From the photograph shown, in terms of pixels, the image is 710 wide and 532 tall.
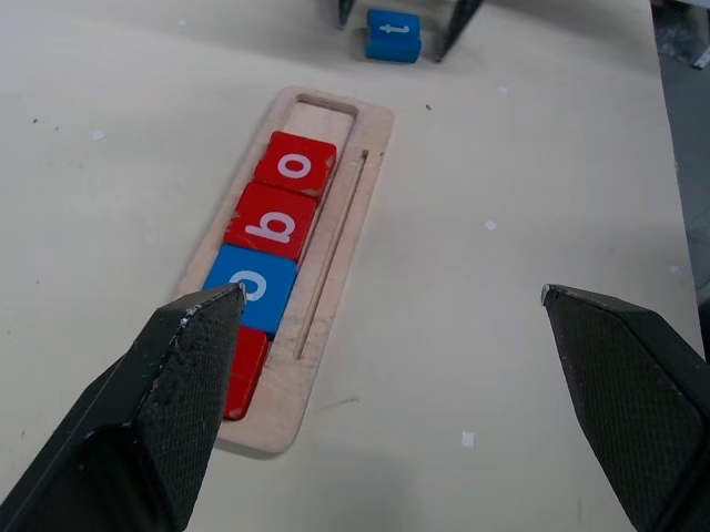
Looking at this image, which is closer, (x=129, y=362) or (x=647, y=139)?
(x=129, y=362)

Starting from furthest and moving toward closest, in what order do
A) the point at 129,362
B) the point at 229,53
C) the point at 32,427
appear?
the point at 229,53
the point at 32,427
the point at 129,362

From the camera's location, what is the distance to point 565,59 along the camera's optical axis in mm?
262

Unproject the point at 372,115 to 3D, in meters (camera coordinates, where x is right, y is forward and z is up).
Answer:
(0.009, 0.220, 0.077)

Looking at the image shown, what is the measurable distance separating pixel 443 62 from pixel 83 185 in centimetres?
19.6

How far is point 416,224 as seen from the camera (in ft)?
0.641

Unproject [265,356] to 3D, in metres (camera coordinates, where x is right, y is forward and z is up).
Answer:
(-0.032, 0.159, -0.032)

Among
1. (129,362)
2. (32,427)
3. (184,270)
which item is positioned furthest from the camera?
(184,270)

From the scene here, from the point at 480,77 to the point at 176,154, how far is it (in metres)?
0.169

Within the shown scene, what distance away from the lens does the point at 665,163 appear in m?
0.230

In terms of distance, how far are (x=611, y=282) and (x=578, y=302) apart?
12.1cm

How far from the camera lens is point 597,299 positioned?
0.085m

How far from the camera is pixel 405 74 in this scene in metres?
0.240

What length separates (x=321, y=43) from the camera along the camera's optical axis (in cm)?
24.5

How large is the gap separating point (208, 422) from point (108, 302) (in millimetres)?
110

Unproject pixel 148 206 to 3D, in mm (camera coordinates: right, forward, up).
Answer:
(-88, 186, 26)

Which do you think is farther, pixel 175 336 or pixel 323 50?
pixel 323 50

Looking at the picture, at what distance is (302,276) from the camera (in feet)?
0.574

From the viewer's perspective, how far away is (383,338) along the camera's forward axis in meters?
0.169

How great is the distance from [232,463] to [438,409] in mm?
73

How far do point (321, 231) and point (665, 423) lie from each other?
0.142 meters

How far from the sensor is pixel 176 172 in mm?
197
